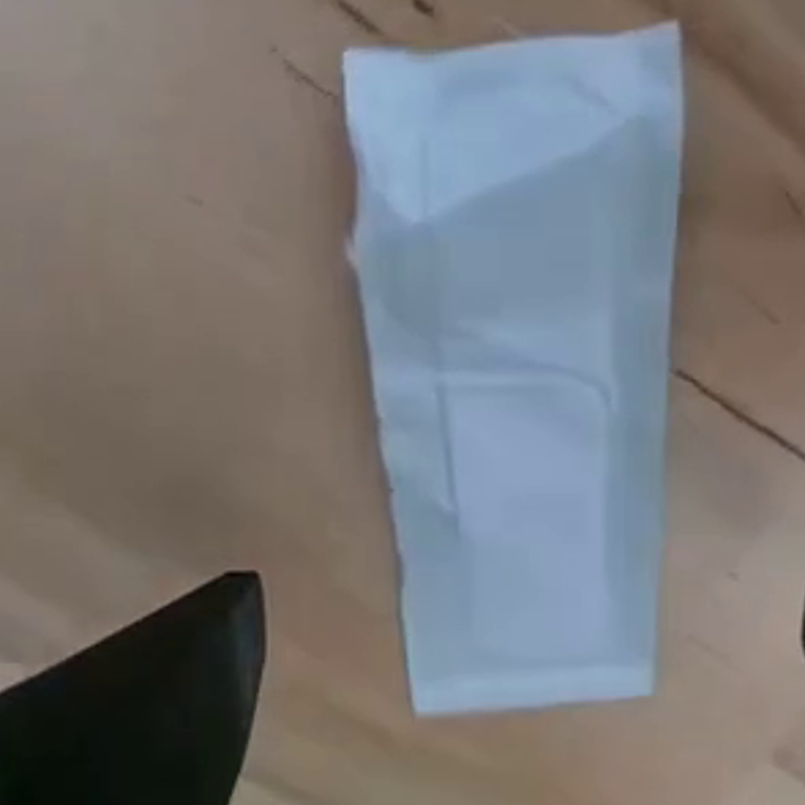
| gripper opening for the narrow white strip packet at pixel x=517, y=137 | 1.3 in |
